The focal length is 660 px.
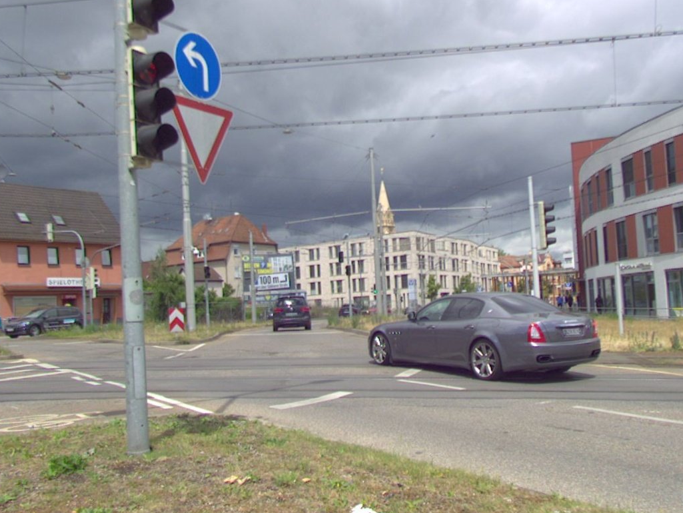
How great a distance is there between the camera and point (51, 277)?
48569mm

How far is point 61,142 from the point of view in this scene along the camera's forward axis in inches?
605

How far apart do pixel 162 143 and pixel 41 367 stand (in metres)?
12.2

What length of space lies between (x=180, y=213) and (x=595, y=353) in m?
21.5

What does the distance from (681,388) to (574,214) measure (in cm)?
6412

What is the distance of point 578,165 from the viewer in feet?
215

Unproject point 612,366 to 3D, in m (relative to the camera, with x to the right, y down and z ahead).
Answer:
(4.09, 1.62, 9.98)

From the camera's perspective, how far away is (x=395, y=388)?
1082 cm

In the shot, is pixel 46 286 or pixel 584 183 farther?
pixel 584 183

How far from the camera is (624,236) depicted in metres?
46.9

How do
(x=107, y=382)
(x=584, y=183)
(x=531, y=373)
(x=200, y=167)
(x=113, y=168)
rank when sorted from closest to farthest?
(x=113, y=168) → (x=200, y=167) → (x=531, y=373) → (x=107, y=382) → (x=584, y=183)

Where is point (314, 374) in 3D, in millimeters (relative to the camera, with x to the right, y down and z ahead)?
(-524, 2246, 12934)

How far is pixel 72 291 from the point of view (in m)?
48.7

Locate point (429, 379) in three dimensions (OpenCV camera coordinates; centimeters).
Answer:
(156, 212, 1171)

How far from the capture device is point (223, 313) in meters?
62.1

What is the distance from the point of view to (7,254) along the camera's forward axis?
4618 cm

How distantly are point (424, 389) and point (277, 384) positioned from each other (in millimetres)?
2823

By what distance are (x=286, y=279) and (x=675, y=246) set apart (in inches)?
1683

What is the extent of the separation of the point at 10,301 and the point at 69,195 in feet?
38.7

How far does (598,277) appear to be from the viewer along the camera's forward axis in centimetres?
5212

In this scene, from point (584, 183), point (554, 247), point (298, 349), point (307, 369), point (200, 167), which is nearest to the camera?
point (200, 167)

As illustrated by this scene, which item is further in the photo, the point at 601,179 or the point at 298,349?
the point at 601,179

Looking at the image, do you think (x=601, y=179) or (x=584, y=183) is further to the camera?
(x=584, y=183)
